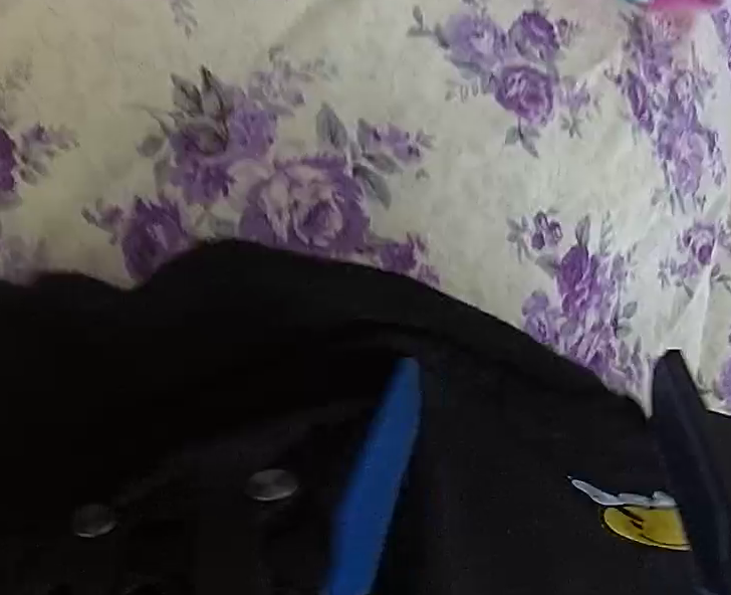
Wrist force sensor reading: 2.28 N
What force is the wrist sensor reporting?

The wrist sensor is reporting 2.28 N.

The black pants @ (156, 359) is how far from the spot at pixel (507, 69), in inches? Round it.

5 in

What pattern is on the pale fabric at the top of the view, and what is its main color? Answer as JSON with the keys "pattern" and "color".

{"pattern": "floral", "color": "purple"}

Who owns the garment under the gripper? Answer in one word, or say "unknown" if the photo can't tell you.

Unknown

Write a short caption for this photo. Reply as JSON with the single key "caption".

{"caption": "A gripper reaching over dark clothing laid on a floral cloth"}

